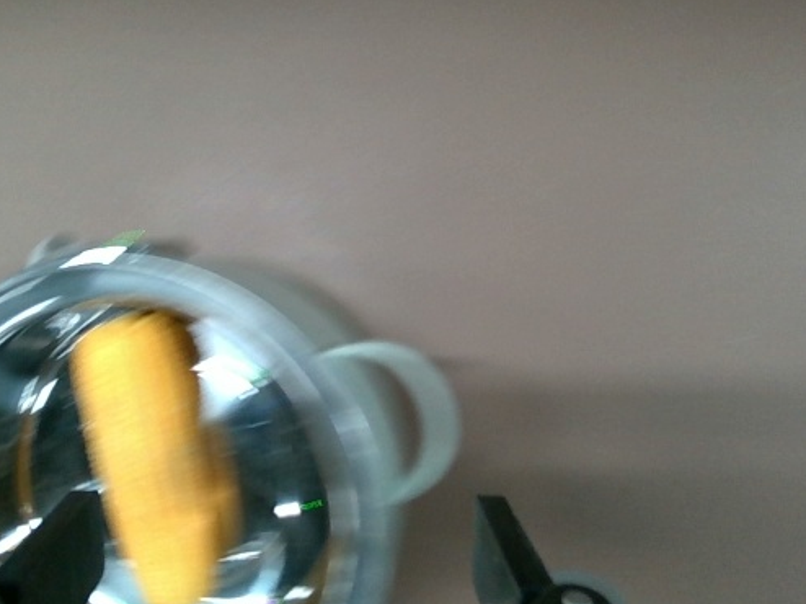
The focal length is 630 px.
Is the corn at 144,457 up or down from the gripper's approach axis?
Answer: down
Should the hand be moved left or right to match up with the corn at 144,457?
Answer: left
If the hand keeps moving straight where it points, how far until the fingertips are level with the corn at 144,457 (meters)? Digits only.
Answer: 0.131
